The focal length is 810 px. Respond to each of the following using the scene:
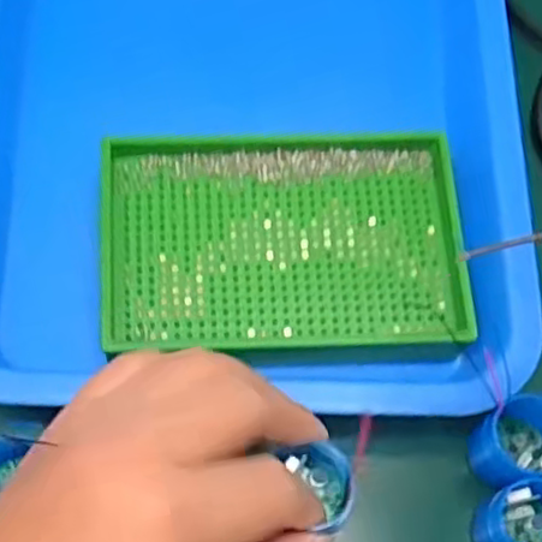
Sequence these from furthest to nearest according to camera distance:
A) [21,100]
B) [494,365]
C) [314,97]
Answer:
1. [314,97]
2. [21,100]
3. [494,365]

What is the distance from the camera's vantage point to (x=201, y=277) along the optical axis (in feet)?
1.03

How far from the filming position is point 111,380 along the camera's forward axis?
9.25 inches

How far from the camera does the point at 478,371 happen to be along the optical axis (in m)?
0.29

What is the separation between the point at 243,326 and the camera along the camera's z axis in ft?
1.00

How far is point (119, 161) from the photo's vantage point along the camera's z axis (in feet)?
1.09

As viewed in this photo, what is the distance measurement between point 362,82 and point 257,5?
2.48 inches

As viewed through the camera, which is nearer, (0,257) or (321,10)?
(0,257)

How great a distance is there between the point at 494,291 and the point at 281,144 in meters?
0.10

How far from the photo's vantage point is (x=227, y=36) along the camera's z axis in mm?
410

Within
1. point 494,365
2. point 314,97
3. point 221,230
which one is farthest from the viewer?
point 314,97

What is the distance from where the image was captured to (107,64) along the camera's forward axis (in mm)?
389

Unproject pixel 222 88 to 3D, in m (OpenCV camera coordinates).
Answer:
(-0.024, -0.086, 0.406)

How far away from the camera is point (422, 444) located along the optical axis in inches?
12.48

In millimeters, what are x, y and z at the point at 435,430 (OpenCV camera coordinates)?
(64, 63, 316)

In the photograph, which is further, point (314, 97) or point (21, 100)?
point (314, 97)

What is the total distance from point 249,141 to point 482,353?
0.13m

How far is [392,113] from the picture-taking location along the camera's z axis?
0.40m

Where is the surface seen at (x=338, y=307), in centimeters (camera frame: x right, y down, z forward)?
(2.5, 1.4, 31.3)

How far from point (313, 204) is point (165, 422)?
5.68 inches

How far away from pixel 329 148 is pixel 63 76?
12.8 cm

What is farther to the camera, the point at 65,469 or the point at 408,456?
the point at 408,456
